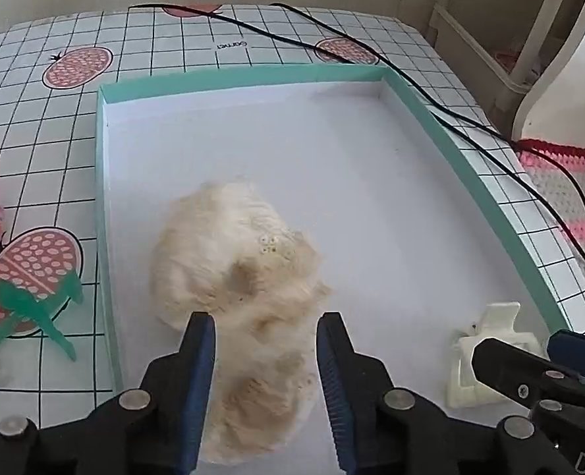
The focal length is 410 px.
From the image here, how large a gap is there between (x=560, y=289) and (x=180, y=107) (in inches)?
12.02

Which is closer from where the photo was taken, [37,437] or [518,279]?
[37,437]

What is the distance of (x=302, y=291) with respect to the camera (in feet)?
0.516

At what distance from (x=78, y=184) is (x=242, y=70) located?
5.49 inches

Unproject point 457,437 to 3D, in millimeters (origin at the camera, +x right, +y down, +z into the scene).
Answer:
(35, 42, 72)

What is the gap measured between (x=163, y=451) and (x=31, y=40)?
0.429 m

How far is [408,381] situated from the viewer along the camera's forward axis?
190mm

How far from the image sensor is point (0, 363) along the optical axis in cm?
15.7

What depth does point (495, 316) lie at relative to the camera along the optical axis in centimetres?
18.6

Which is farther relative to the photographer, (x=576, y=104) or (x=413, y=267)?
(x=576, y=104)

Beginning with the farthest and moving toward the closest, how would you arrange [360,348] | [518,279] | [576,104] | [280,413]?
1. [576,104]
2. [518,279]
3. [360,348]
4. [280,413]

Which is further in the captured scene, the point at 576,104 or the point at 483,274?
the point at 576,104

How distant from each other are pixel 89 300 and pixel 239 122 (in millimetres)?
160

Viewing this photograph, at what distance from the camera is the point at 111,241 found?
0.207 m

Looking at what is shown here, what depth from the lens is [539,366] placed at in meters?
0.120

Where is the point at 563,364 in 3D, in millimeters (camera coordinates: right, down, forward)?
(136, 64, 162)

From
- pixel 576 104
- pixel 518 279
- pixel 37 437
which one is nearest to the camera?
pixel 37 437

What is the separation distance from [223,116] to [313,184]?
0.085 meters

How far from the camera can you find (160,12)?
1.214ft

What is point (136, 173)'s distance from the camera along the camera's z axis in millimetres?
237

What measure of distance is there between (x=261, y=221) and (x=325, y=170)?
11.1 centimetres

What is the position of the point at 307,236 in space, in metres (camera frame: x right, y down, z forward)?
(0.008, -0.001, 0.231)

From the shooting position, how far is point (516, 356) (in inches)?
5.22
